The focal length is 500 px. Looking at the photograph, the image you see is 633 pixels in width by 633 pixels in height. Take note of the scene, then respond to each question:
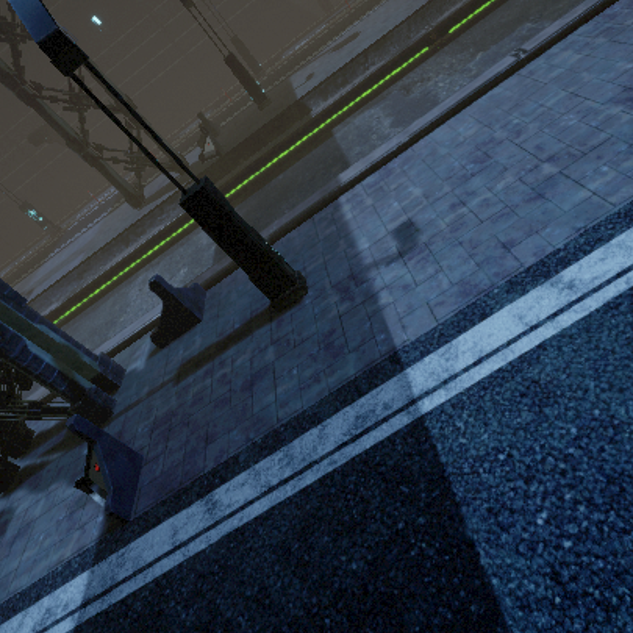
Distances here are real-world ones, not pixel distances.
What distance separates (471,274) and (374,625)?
395 centimetres

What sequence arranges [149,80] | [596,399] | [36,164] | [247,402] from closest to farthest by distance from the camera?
[596,399] → [247,402] → [149,80] → [36,164]

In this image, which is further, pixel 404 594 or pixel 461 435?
pixel 461 435

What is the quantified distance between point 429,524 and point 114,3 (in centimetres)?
3333

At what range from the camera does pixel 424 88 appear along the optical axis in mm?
14500

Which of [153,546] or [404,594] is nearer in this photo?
[404,594]

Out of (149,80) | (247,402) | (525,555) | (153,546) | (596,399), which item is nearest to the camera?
(525,555)

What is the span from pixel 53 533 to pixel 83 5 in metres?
30.3

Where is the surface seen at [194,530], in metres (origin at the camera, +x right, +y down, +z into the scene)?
(-1.44, 2.56, 6.57)

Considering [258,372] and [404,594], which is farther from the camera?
[258,372]

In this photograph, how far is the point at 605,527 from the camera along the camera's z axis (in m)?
3.75

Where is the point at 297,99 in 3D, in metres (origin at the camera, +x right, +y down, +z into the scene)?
(-0.66, -8.36, 18.43)

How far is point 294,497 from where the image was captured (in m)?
5.87

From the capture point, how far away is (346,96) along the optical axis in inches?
655

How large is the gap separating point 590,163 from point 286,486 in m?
5.63

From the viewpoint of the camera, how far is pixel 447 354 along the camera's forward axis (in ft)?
18.9

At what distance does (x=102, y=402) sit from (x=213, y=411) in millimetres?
3013

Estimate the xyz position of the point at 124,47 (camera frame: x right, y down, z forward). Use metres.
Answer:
(-11.42, -16.20, 29.29)

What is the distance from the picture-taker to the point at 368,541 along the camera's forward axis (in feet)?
16.2

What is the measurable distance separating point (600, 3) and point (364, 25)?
41.7 ft

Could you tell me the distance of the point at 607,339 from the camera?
4.61m

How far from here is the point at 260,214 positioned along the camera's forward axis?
51.7ft

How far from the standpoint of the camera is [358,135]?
49.9 feet
